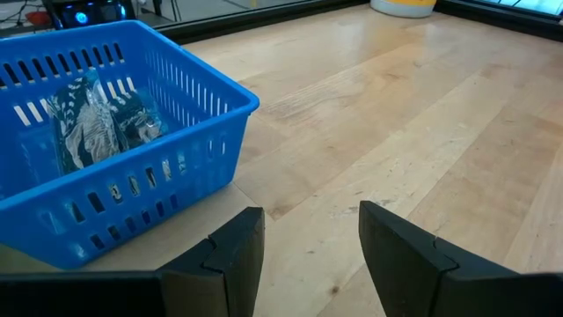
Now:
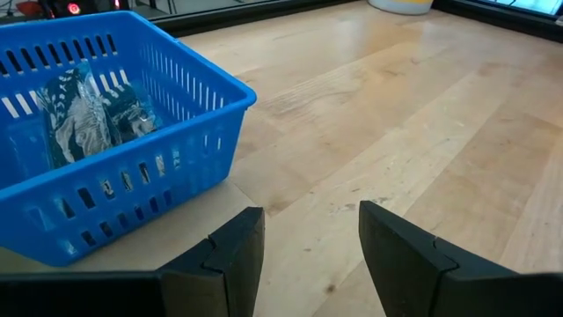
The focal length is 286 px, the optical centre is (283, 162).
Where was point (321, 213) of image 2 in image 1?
[324, 216]
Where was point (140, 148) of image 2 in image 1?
[146, 153]
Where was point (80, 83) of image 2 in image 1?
[89, 90]
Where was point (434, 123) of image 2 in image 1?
[437, 125]
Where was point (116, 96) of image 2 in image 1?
[123, 103]
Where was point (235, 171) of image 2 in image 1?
[239, 175]
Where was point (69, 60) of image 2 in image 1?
[78, 68]
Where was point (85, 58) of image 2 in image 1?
[93, 67]
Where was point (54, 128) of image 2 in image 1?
[64, 135]
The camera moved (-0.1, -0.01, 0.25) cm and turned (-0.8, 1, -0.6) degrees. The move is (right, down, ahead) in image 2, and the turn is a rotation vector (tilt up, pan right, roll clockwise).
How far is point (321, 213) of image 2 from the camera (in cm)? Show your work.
In image 1: (324, 216)
Lens distortion: small
Corrected for the turn = (324, 216) rotated by (0.8, -1, 0.6) degrees = (318, 212)
Shift in x = 318 - 321 = -3 px, too small to triangulate
Depth by eye ≈ 15.2 cm
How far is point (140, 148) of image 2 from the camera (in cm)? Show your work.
In image 1: (146, 153)
Lens distortion: small
Corrected for the turn = (146, 153) rotated by (0.8, -1, 0.6) degrees = (140, 147)
Shift in y = 147 - 148 = -1 px, too small to triangulate
Depth by eye ≈ 10.9 cm
